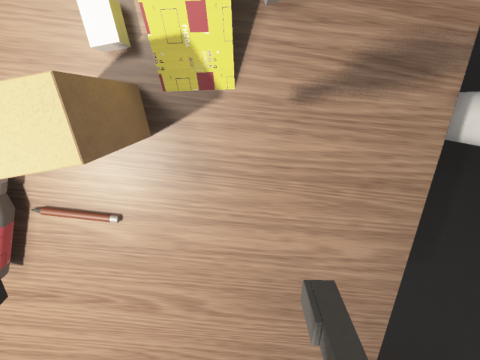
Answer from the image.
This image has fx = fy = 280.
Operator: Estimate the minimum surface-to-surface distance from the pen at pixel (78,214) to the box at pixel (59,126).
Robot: 3 inches
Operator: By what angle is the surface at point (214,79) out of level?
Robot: 35 deg
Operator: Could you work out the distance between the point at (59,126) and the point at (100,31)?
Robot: 5 inches
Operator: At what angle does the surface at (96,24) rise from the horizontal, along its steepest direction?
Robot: 0 deg
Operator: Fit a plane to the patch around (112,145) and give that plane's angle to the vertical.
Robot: 0 deg
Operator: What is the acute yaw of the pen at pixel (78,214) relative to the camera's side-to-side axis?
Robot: 7 deg
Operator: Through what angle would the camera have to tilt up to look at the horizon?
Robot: 74 deg
